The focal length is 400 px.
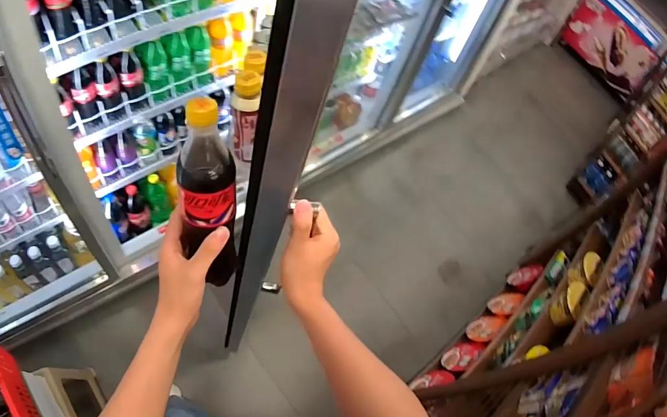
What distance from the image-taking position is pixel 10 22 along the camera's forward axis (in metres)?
0.442

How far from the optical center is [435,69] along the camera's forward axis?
2278 millimetres

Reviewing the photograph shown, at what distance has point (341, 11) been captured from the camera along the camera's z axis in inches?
8.84

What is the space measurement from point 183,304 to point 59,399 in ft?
2.687

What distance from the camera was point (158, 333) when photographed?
1.286ft

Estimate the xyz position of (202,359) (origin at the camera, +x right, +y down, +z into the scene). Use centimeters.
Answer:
(-51.5, 63.6, 152.6)

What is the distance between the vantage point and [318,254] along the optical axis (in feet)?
1.527

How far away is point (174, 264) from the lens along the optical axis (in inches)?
15.96

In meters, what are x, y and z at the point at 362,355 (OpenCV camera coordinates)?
(0.038, 0.171, 0.453)

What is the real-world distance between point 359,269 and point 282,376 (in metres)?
0.619

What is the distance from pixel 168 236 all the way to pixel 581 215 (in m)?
2.777

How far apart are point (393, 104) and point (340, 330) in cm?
155.5

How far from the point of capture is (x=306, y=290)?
46.0cm

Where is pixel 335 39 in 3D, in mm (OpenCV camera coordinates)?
(4, -107, 244)

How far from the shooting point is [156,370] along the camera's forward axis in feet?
1.267

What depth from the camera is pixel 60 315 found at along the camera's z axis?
3.980 ft
